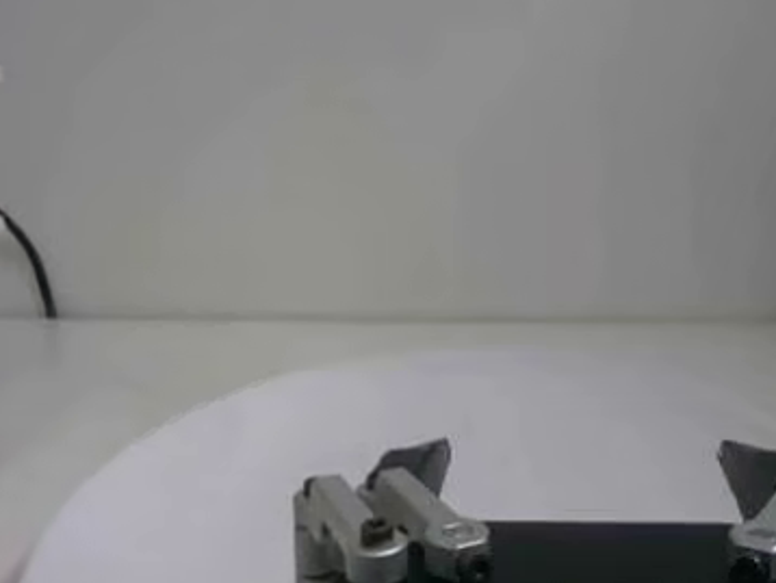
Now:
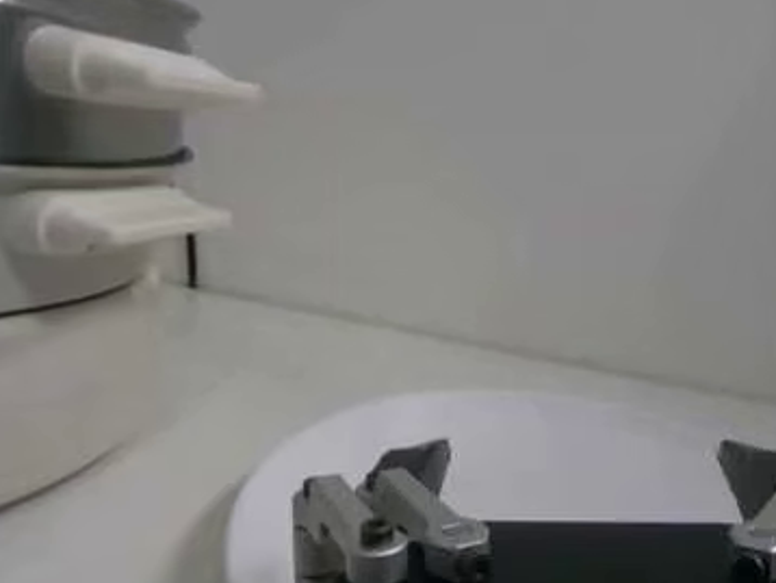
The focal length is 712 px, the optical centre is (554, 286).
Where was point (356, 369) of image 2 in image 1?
[232, 367]
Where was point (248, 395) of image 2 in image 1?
[103, 415]
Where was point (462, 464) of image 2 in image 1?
[338, 442]
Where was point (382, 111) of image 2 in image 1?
[215, 91]
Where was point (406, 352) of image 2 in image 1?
[290, 340]
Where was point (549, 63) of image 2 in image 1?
[383, 10]
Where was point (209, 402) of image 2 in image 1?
[56, 430]
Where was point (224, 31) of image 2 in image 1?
[20, 31]
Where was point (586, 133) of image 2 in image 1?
[436, 77]
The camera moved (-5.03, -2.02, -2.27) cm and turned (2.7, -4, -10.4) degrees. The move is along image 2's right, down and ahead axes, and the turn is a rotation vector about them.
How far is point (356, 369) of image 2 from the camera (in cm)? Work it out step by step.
Match in image 1: (232, 367)
Lens distortion: small
Corrected for the turn = (232, 367) rotated by (-2.7, 4, 10.4) degrees = (277, 344)
Disparity in x = 277 - 356 = -79 px
Pixels from centre = 277 - 554 = -277 px
Depth = (focal length * move right - pixels from centre * move ahead) / disparity = (712 * (-5.03) - (-277) * (-2.27)) / (-79) = (-3581.36 - 628.79) / (-79) = -4210.15 / (-79) = 53.3 cm
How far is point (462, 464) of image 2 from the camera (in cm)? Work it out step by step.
Match in image 1: (338, 442)
Lens distortion: small
Corrected for the turn = (338, 442) rotated by (-2.7, 4, 10.4) degrees = (362, 437)
Disparity in x = 362 - 462 = -100 px
Pixels from centre = 362 - 554 = -192 px
Depth = (focal length * move right - pixels from centre * move ahead) / disparity = (712 * (-5.03) - (-192) * (-2.27)) / (-100) = (-3581.36 - 435.84) / (-100) = -4017.2 / (-100) = 40.2 cm
